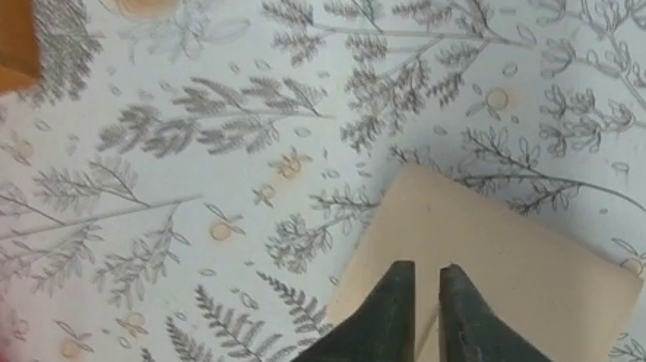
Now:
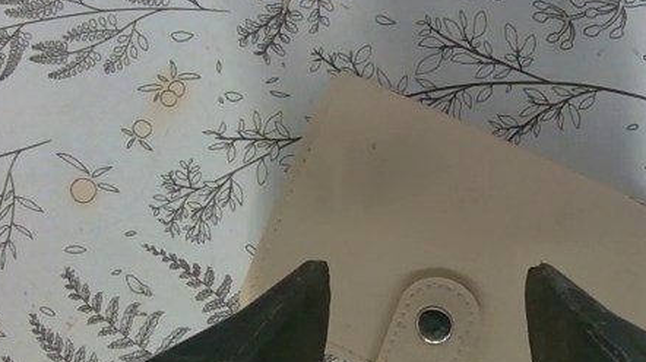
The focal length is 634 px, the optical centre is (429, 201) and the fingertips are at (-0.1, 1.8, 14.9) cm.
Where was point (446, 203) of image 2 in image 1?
[474, 251]
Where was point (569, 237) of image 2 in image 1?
[555, 282]
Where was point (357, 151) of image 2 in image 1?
[417, 213]
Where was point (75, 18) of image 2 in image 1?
[232, 116]
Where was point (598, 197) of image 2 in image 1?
[576, 253]
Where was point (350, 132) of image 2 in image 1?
[412, 201]
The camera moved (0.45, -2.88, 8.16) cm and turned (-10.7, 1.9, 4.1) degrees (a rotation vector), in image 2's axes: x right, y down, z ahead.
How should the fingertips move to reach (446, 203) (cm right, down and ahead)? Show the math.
Same point in image 1: (474, 251)
Lens distortion: small
Corrected for the turn = (474, 251) rotated by (10.7, -1.9, -4.1) degrees = (452, 130)
Shift in y = 130 - 203 = -73 px
Pixels from centre = 130 - 201 = -71 px
Depth = (focal length * move down - pixels from centre * move ahead) / shift = (634 * (-2.88) - (-71) * 8.16) / (-73) = (-1825.92 - (-579.36)) / (-73) = -1246.56 / (-73) = 17.1 cm
Right of the camera = (x - centre x) * depth / focal length = (446 - 429) * 17.1 / 634 = 0.5 cm
Down from the camera = (y - centre y) * depth / focal length = (203 - 201) * 17.1 / 634 = 0.1 cm
From the fingertips = (right, down, depth) - fingertips = (0.5, 0.1, 17.1) - (-0.1, 1.8, 14.9) = (0.6, -1.7, 2.2) cm
Between the fingers? no
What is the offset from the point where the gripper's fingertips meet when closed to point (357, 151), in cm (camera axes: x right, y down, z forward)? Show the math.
Same point in image 1: (417, 213)
Lens distortion: small
Corrected for the turn = (417, 213) rotated by (10.7, -1.9, -4.1) degrees = (392, 95)
Shift in y = 95 - 151 = -56 px
Pixels from centre = 95 - 201 = -106 px
Depth = (focal length * move down - pixels from centre * move ahead) / shift = (634 * (-2.88) - (-106) * 8.16) / (-56) = (-1825.92 - (-864.96)) / (-56) = -960.96 / (-56) = 17.2 cm
Right of the camera = (x - centre x) * depth / focal length = (357 - 429) * 17.2 / 634 = -2.0 cm
Down from the camera = (y - centre y) * depth / focal length = (151 - 201) * 17.2 / 634 = -1.4 cm
From the fingertips = (right, down, depth) - fingertips = (-2.0, -1.4, 17.2) - (-0.1, 1.8, 14.9) = (-1.9, -3.2, 2.3) cm
Between the fingers? no
